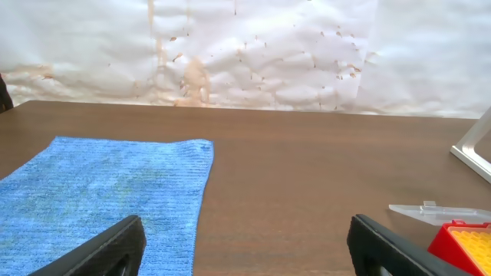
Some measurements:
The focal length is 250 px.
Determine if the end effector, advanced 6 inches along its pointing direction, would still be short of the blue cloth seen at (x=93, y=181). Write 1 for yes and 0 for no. 1
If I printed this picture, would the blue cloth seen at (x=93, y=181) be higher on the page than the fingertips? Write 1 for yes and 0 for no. 1.
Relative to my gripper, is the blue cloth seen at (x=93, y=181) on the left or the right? Pretty sure it's left.
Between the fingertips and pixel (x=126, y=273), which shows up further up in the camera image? In the camera image, the fingertips appear further up.
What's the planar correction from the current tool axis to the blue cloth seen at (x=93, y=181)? Shift 9.1 inches to the left and 5.8 inches down.
